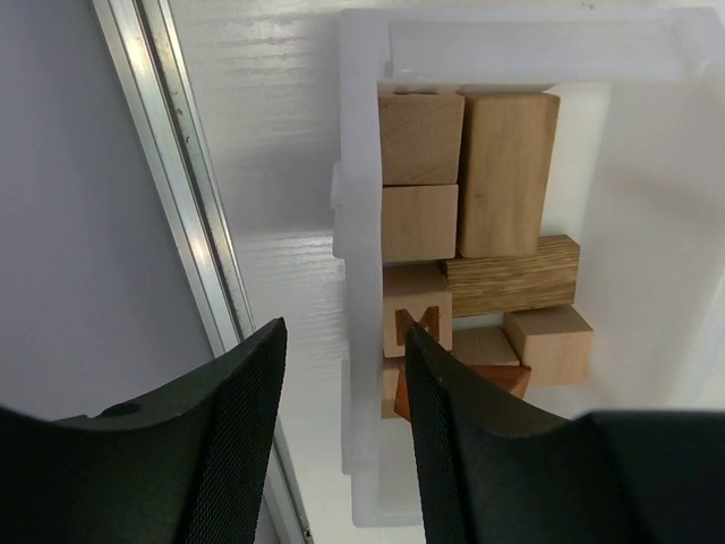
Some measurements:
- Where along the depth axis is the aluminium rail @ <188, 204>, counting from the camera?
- Around 8.2 inches.
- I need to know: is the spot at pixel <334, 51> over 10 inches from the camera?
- No.
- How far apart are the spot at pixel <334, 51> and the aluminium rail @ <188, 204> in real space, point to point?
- Around 3.8 inches.
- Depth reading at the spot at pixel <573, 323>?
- Around 7.7 inches.
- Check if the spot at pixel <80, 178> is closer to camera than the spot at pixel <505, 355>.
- Yes.
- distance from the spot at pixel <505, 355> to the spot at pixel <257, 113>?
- Around 5.9 inches.
